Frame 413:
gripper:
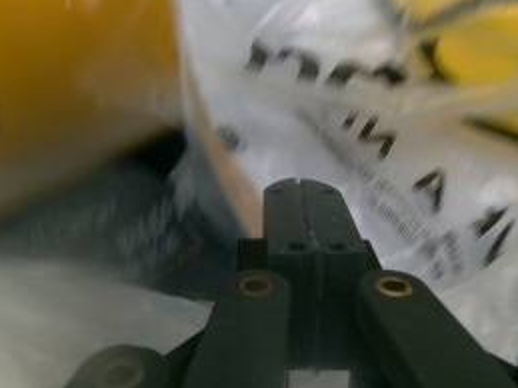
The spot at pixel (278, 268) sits 0.088m from the camera.
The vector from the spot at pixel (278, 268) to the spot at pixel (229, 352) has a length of 0.029m.
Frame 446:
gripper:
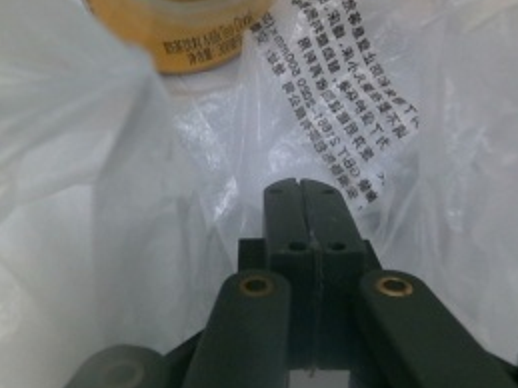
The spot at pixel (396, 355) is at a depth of 0.060m.
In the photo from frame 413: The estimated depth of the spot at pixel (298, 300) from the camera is 0.087m.
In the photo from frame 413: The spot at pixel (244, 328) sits 0.067m from the camera.
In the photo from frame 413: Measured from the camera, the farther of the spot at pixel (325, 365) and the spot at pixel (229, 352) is the spot at pixel (325, 365).
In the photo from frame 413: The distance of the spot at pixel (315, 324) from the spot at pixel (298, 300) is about 0.006m.
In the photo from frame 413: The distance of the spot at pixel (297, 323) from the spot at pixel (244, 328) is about 0.023m.
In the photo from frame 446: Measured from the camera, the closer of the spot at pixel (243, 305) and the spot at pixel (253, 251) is the spot at pixel (243, 305).
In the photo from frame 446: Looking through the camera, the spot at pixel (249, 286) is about 0.076m away.
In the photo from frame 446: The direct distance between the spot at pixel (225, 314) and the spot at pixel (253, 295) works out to 0.007m.
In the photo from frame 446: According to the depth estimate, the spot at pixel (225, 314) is 0.067m from the camera.
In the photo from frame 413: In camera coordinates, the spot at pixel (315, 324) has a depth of 0.087m.
